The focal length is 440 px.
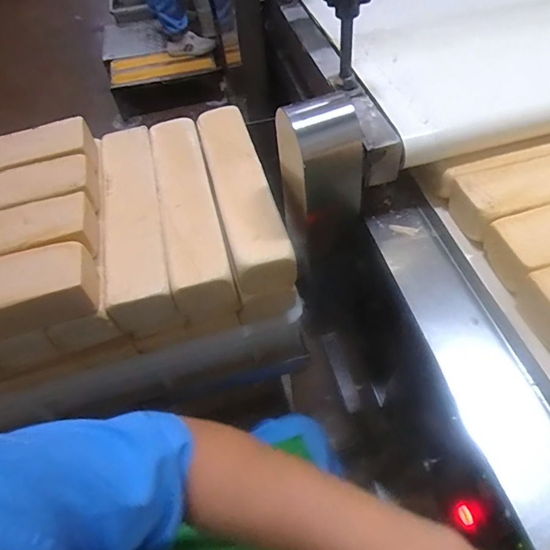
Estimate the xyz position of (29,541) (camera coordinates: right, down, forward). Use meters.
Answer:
(-0.122, 0.132, 0.221)

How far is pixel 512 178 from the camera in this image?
556mm

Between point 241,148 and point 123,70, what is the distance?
1741 millimetres

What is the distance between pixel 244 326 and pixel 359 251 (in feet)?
0.66

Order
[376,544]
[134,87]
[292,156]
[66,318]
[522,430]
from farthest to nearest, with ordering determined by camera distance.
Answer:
[134,87]
[292,156]
[66,318]
[522,430]
[376,544]

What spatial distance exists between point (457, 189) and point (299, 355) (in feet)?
1.15

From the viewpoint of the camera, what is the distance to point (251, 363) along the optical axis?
0.71 metres

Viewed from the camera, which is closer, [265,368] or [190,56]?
[265,368]

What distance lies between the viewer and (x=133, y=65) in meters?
2.12

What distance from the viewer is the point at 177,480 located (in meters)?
0.30

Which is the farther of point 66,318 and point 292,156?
point 292,156

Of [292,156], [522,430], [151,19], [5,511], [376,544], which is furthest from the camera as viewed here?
[151,19]

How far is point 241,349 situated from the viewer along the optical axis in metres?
0.68

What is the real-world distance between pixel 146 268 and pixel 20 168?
23.7 centimetres

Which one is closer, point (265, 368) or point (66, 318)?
point (66, 318)

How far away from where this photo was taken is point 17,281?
484 millimetres

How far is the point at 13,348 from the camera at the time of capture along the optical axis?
526 millimetres

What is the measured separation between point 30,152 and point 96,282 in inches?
9.71

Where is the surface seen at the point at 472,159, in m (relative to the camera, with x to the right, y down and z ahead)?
(0.261, -0.152, 0.583)

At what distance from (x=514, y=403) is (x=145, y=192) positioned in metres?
0.54

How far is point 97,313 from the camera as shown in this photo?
0.52 m

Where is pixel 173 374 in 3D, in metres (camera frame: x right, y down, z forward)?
(-0.154, 0.151, 0.674)

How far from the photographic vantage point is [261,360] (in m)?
0.71
